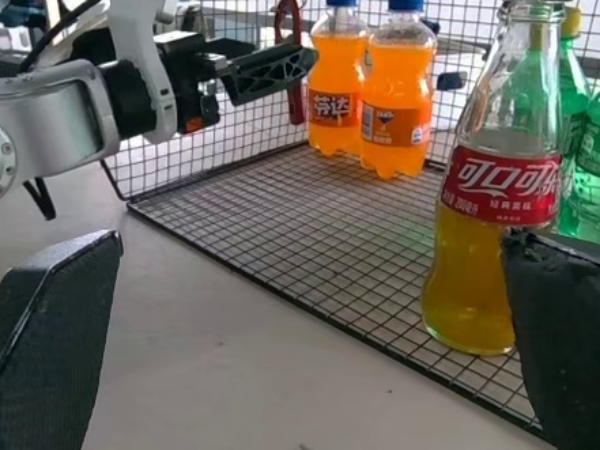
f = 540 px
Between the point at column 242, row 261 and the point at column 208, row 324, the nearer to the camera turns out to be the point at column 208, row 324.
The point at column 444, row 252 appears at a camera distance of twenty-nine centimetres.
The point at column 523, row 64 appears at a camera distance of twenty-five centimetres.
